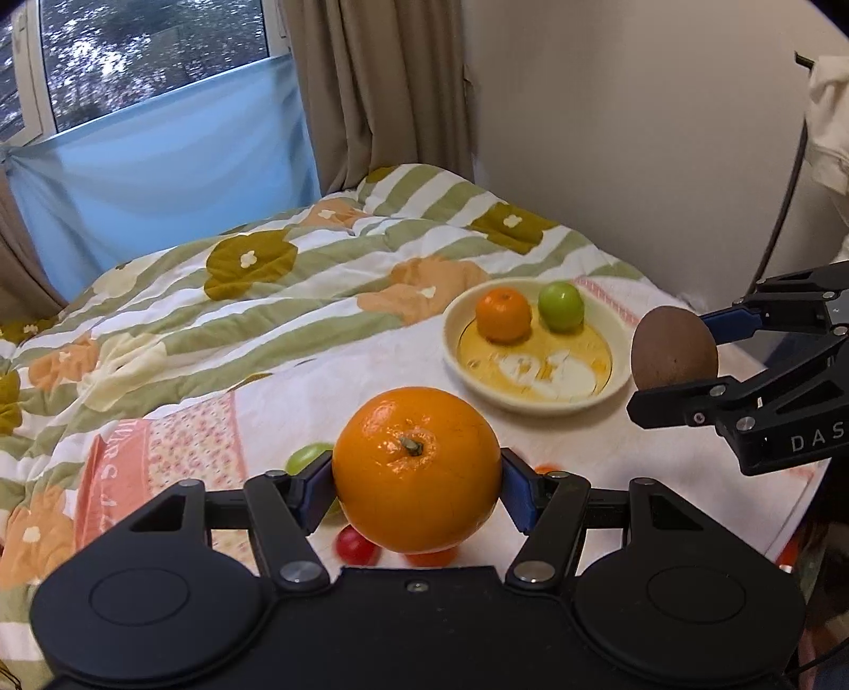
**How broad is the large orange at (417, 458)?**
Approximately 57 millimeters

